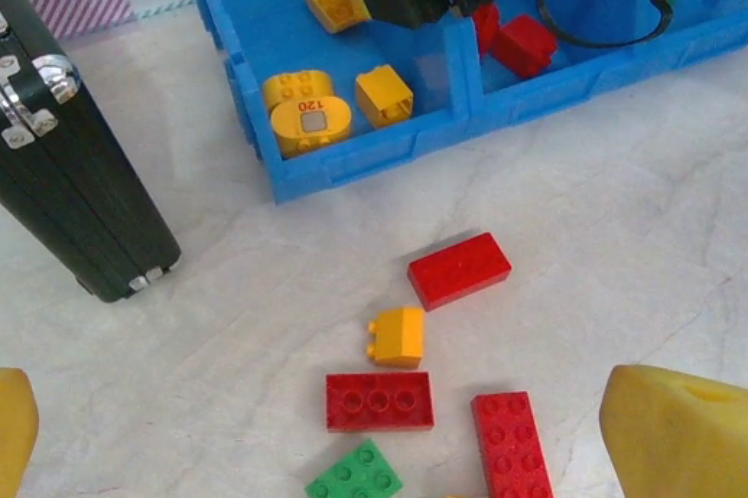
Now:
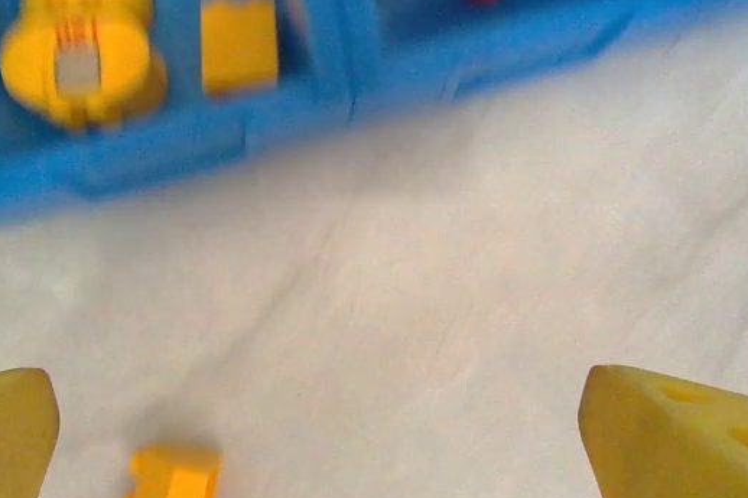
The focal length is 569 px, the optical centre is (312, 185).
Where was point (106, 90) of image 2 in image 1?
[330, 129]
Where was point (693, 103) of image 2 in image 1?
[651, 123]
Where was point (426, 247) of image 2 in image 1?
[515, 207]
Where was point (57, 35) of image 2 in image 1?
[299, 108]
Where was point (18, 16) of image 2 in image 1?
[261, 109]
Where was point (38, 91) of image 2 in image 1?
[293, 134]
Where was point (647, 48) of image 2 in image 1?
[617, 98]
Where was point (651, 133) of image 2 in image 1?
[630, 139]
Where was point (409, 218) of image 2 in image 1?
[501, 193]
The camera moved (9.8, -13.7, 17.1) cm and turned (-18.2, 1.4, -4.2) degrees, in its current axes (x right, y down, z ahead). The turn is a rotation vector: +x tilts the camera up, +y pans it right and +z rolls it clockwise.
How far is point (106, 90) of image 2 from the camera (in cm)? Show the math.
In image 1: (330, 129)
Lens distortion: small
Without the rotation = (330, 129) rotated by (18.2, -1.4, 4.2) degrees = (328, -65)
Disparity in x = 328 − 106 = 222 px
Pixels from centre = 328 − 312 = 16 px
Depth = (focal length × move right − pixels from centre × move ahead) / disparity = (569 × 9.8 − 16 × 17.1) / 222 = (5576.2 − 273.6) / 222 = 5302.6 / 222 = 23.9 cm
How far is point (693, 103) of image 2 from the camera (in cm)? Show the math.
In image 1: (651, 123)
Lens distortion: small
Without the rotation = (651, 123) rotated by (18.2, -1.4, 4.2) degrees = (670, -43)
Disparity in y = -43 − 103 = -146 px
Pixels from centre = -43 − 185 = -228 px
Depth = (focal length × move down − pixels from centre × move ahead) / disparity = (569 × (-13.7) − (-228) × 17.1) / (-146) = (-7795.3 − (-3898.8)) / (-146) = -3896.5 / (-146) = 26.7 cm
